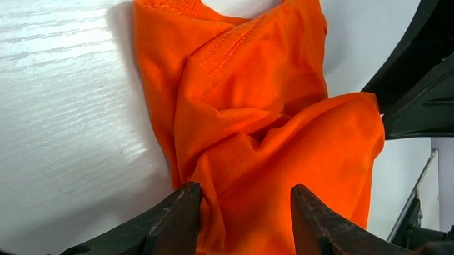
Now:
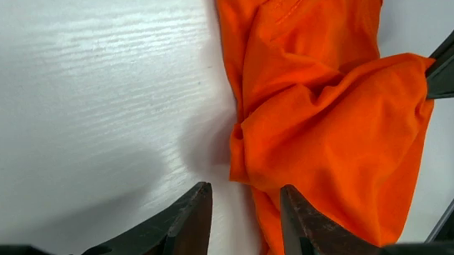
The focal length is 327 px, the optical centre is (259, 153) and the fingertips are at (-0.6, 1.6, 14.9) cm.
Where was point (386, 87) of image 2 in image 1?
[338, 130]
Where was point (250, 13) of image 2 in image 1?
[177, 66]
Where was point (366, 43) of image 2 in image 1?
[312, 77]
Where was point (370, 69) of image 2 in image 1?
[318, 112]
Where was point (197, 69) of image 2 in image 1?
[116, 137]
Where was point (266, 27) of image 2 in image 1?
[198, 81]
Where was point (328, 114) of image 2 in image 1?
[276, 164]
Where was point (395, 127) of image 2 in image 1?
[350, 169]
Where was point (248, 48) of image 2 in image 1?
[178, 106]
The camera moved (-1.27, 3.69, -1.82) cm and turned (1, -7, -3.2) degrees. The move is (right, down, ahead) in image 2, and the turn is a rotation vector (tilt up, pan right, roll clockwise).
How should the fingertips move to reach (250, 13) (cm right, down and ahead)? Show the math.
Same point in image 1: (177, 66)
Lens distortion: small
Corrected for the turn = (177, 66) rotated by (-1, 7, 3.2) degrees = (223, 71)
Disparity in y = 71 - 13 = 58 px
Pixels from centre = 71 - 153 = -82 px
Depth = (focal length * move down - pixels from centre * move ahead) / disparity = (327 * 3.69 - (-82) * (-1.82)) / 58 = (1206.63 - 149.24) / 58 = 1057.39 / 58 = 18.2 cm
Right of the camera = (x - centre x) * depth / focal length = (250 - 259) * 18.2 / 327 = -0.5 cm
Down from the camera = (y - centre y) * depth / focal length = (13 - 153) * 18.2 / 327 = -7.8 cm
From the fingertips = (right, down, depth) - fingertips = (-0.5, -7.8, 18.2) - (-0.6, 1.6, 14.9) = (0.1, -9.4, 3.3) cm
If I closed now, would that point be between the fingertips? no
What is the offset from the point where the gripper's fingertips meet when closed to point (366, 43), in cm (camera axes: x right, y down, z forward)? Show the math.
Same point in image 1: (312, 77)
Lens distortion: small
Corrected for the turn = (312, 77) rotated by (-1, 7, 3.2) degrees = (358, 85)
Disparity in y = 85 - 43 = 42 px
Pixels from centre = 85 - 153 = -68 px
Depth = (focal length * move down - pixels from centre * move ahead) / disparity = (327 * 3.69 - (-68) * (-1.82)) / 42 = (1206.63 - 123.76) / 42 = 1082.87 / 42 = 25.8 cm
Right of the camera = (x - centre x) * depth / focal length = (366 - 259) * 25.8 / 327 = 8.4 cm
Down from the camera = (y - centre y) * depth / focal length = (43 - 153) * 25.8 / 327 = -8.7 cm
From the fingertips = (right, down, depth) - fingertips = (8.4, -8.7, 25.8) - (-0.6, 1.6, 14.9) = (9.0, -10.3, 10.9) cm
If I closed now, would that point be between the fingertips? no
